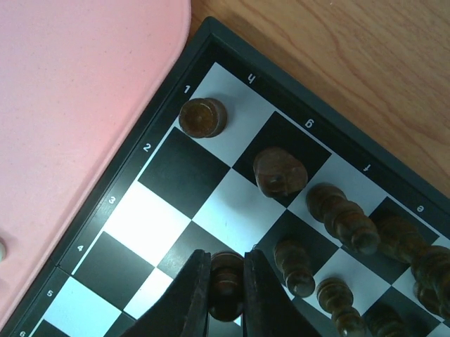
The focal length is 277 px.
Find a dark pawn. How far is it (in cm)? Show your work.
Location: (226, 270)
Edge pixels: (226, 251), (226, 321)
Span in pixels = 321 - 251 = 70 px
Real span ≈ 2.3 cm
Depth = focal length · real span / span in pixels = 277 · 2.3 / 70 = 9.1 cm
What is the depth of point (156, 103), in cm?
12.2
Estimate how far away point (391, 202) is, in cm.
12.2
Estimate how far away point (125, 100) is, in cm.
13.6
